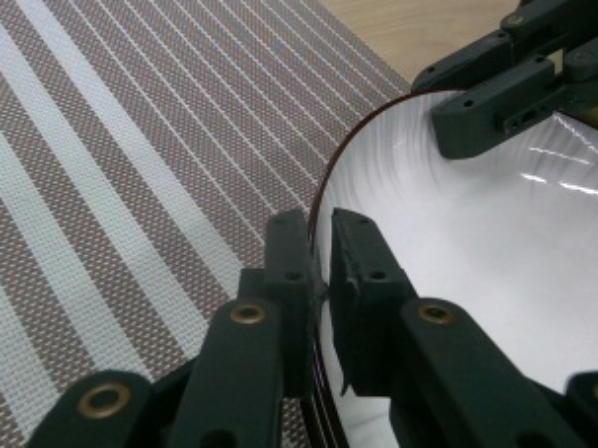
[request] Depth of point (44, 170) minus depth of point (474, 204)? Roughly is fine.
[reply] -3 cm
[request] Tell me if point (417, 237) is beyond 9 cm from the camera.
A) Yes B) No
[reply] A
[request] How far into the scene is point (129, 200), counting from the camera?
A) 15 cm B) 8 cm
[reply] A
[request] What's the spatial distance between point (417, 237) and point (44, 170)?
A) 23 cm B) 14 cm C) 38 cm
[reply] B
